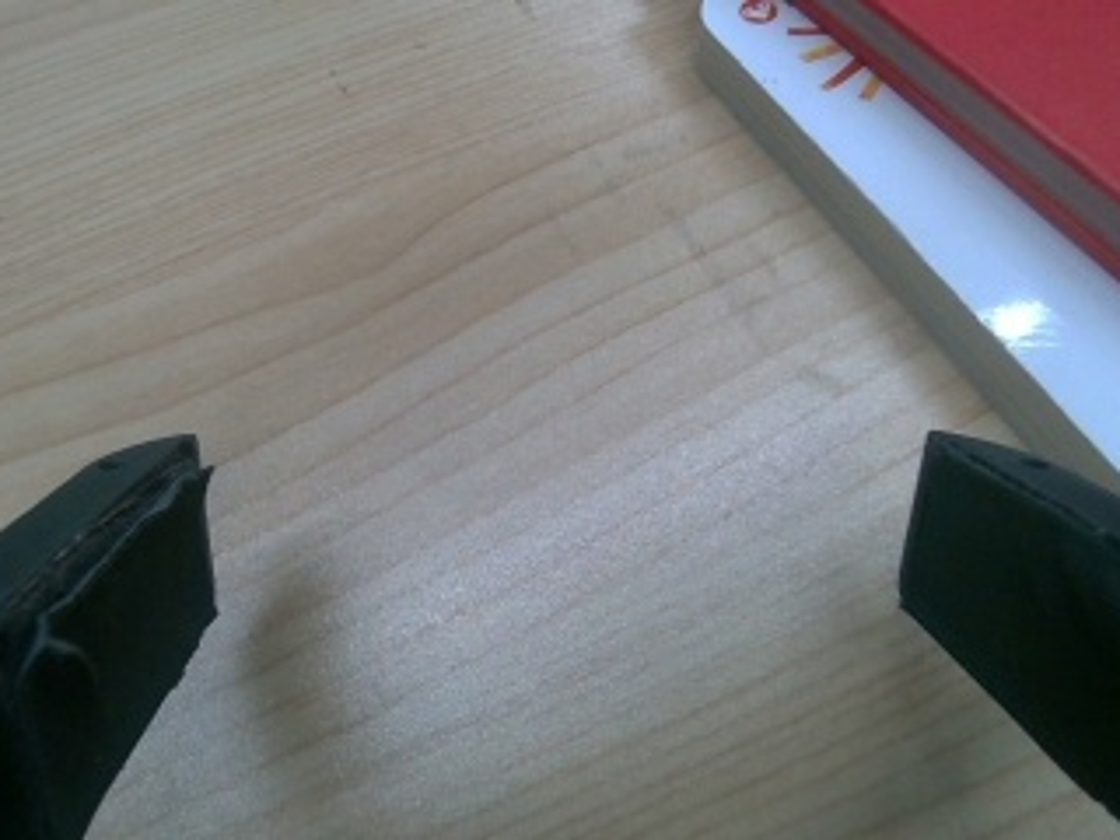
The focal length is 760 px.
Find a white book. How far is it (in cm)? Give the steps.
Location: (1097, 383)
Endpoints: (920, 315), (1018, 201)
Size in pixels = sqrt((1018 - 920)**2 + (315 - 201)**2) = 150 px
True size ~ 2.2 cm
Depth = focal length * true size / size in pixels = 760 * 2.2 / 150 = 11.1 cm
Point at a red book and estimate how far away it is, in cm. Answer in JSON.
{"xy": [1069, 85], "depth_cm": 11.1}
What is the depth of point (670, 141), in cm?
14.1
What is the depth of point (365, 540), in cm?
11.5
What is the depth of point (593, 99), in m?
0.15
